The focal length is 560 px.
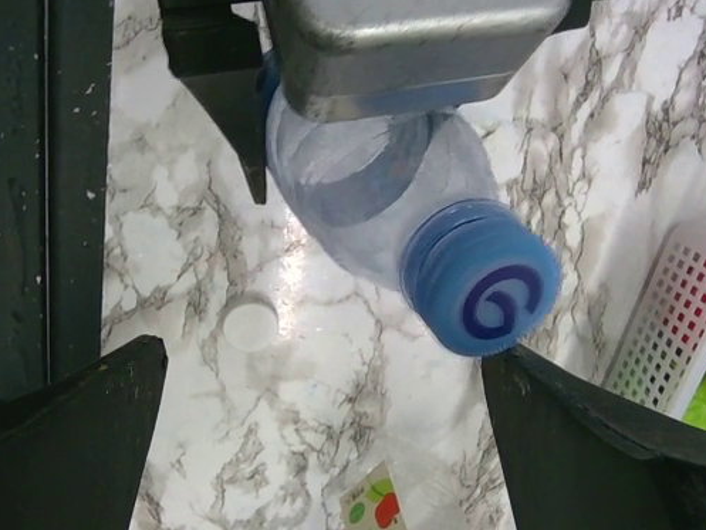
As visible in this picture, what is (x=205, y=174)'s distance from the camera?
355 mm

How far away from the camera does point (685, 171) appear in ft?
1.404

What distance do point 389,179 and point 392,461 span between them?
15.19 inches

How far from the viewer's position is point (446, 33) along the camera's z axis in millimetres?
77

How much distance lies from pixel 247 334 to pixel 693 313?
1.018 ft

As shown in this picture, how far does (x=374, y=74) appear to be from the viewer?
82 mm

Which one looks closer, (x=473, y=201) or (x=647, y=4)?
(x=473, y=201)

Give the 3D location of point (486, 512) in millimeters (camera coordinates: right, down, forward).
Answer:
(126, 234, 525)

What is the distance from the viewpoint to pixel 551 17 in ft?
0.265

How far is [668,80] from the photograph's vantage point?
39.7 cm

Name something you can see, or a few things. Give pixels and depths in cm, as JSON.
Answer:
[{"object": "blue cap", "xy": [482, 283], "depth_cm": 11.4}, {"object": "loose white cap", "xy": [249, 324], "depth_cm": 38.8}, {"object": "bottle", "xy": [368, 191], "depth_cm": 14.2}]

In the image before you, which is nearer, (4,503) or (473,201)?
(4,503)

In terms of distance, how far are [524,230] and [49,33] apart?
12.26 inches

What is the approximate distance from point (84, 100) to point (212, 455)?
275 millimetres

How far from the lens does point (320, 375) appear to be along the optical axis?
1.407ft

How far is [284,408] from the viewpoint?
433mm

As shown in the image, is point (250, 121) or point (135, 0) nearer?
point (250, 121)

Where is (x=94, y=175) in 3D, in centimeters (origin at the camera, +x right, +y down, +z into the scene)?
(-16.5, -5.7, 35.1)
